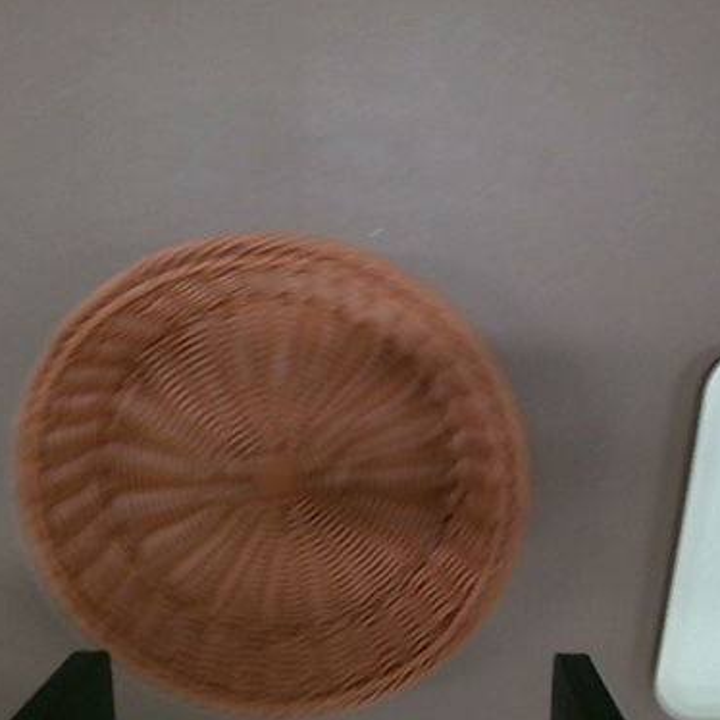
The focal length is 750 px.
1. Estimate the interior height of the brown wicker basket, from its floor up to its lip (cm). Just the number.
4.8
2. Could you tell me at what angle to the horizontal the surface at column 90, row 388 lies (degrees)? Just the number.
58
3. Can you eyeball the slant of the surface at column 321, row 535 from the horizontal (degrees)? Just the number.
1
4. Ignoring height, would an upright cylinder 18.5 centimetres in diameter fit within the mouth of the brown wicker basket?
Yes
